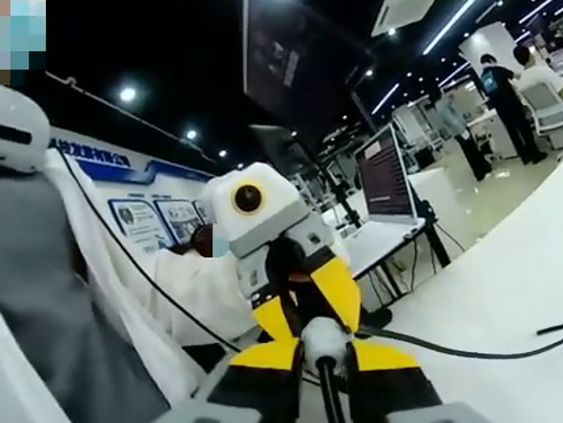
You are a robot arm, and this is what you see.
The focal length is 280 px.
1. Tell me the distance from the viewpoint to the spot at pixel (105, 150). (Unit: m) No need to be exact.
2.67 m
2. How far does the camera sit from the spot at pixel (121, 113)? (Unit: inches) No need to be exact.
113 in
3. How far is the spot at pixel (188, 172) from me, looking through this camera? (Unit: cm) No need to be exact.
435 cm
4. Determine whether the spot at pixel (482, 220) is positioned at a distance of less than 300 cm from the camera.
Yes
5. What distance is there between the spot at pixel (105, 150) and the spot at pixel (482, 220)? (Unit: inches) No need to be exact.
162 in
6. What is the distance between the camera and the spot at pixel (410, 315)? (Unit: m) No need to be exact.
0.54 m
